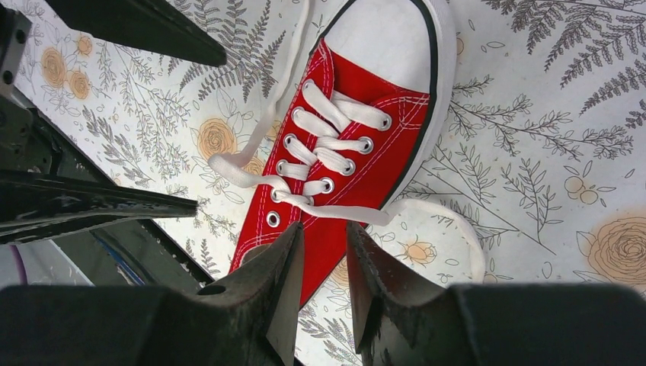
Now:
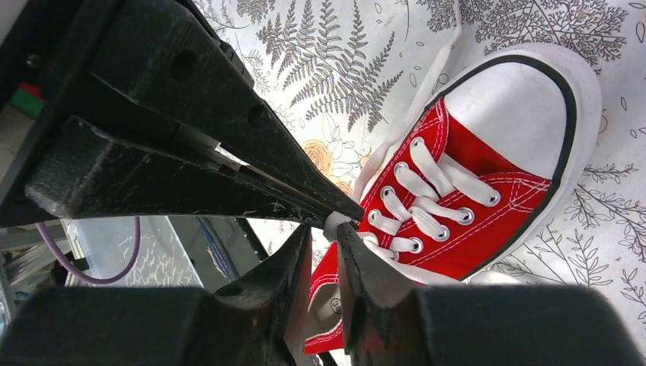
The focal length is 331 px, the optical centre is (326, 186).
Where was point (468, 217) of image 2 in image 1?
[368, 145]
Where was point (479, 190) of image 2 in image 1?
[372, 116]
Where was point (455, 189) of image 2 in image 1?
[351, 121]
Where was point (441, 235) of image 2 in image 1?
[348, 168]
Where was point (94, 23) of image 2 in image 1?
out of view
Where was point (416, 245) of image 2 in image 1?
[327, 185]
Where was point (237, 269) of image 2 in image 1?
[157, 282]
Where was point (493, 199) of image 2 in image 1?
[385, 122]
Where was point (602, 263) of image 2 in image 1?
[486, 166]
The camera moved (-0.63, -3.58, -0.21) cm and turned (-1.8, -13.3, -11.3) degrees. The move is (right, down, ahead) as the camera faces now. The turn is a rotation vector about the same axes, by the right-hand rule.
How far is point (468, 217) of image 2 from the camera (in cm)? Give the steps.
Match in image 1: (368, 145)
Lens distortion: small
Corrected for the turn = (368, 145) rotated by (1.8, 13.3, 11.3) degrees = (459, 149)
Shift in y = 149 - 217 = -68 px
Pixels from centre = 149 - 186 = -37 px
Depth = (focal length × move down - pixels from centre × move ahead) / shift = (331 × (-3.58) - (-37) × (-0.21)) / (-68) = (-1184.98 - 7.77) / (-68) = -1192.75 / (-68) = 17.5 cm
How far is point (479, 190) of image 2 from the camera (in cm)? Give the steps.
Match in image 1: (372, 116)
Lens distortion: small
Corrected for the turn = (372, 116) rotated by (1.8, 13.3, 11.3) degrees = (470, 119)
Shift in y = 119 - 190 = -71 px
Pixels from centre = 119 - 186 = -67 px
Depth = (focal length × move down - pixels from centre × move ahead) / shift = (331 × (-3.58) - (-67) × (-0.21)) / (-71) = (-1184.98 - 14.07) / (-71) = -1199.05 / (-71) = 16.9 cm
